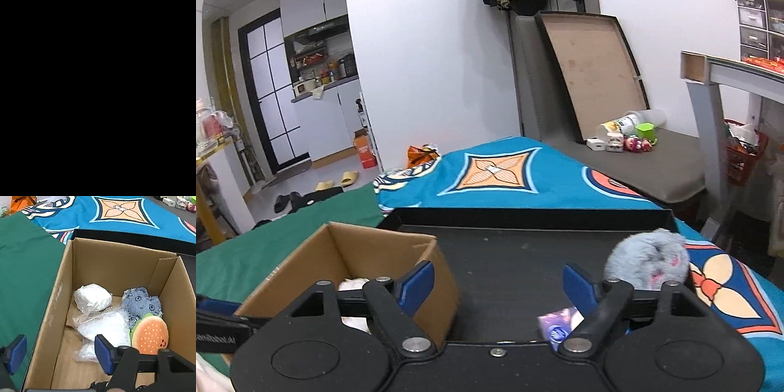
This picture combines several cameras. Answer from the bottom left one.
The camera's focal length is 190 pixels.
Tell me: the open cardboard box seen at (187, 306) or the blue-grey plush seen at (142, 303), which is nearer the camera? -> open cardboard box
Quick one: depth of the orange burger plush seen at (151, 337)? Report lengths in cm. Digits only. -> 21.7
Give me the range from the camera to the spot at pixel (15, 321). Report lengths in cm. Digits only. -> 26.9
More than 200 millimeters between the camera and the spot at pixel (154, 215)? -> Yes.
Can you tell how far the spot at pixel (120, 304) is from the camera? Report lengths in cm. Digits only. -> 27.3
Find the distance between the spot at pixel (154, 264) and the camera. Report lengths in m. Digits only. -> 0.250
